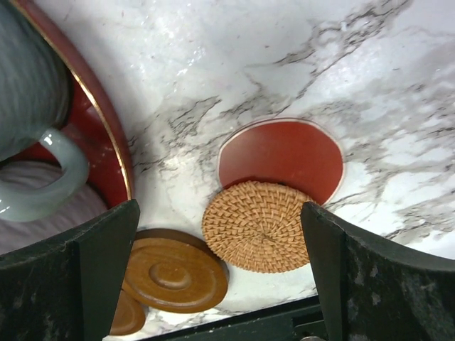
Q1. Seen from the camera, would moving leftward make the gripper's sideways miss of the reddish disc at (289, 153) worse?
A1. yes

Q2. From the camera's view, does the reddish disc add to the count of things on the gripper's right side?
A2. yes

